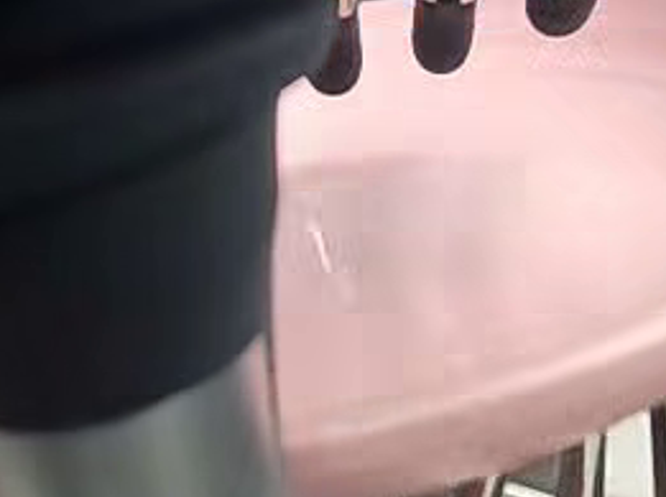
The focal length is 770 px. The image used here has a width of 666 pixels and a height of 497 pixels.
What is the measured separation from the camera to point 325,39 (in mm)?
53

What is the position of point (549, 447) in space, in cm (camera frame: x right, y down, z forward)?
(2.1, 1.9, 7.5)

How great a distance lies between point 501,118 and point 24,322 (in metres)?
0.183

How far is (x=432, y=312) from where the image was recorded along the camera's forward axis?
16.7 cm

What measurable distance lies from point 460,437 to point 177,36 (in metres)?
0.043

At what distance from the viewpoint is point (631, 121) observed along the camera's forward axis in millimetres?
189

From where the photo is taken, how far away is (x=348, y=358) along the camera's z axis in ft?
0.524

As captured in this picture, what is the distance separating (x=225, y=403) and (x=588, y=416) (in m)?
0.036

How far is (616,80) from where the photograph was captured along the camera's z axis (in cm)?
20.0

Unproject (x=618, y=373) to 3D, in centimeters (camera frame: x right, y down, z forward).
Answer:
(2.6, 1.1, 7.0)

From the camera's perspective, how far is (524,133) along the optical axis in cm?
20.7

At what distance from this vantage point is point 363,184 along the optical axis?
8.45 inches

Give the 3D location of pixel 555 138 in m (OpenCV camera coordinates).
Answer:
(0.058, -0.029, 0.201)

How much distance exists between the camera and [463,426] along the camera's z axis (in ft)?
0.222

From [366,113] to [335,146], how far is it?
0.015m

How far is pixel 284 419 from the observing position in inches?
2.61
